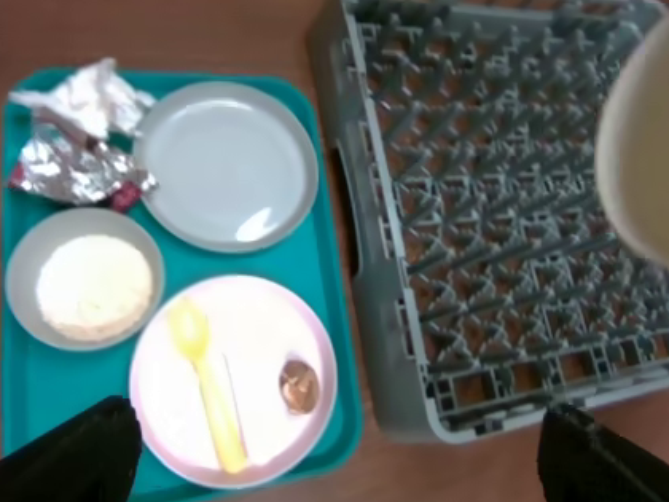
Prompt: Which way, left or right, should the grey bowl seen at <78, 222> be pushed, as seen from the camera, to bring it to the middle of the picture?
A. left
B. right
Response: B.

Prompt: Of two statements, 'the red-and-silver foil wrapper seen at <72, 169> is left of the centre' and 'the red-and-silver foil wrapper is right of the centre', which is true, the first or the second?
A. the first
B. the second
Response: A.

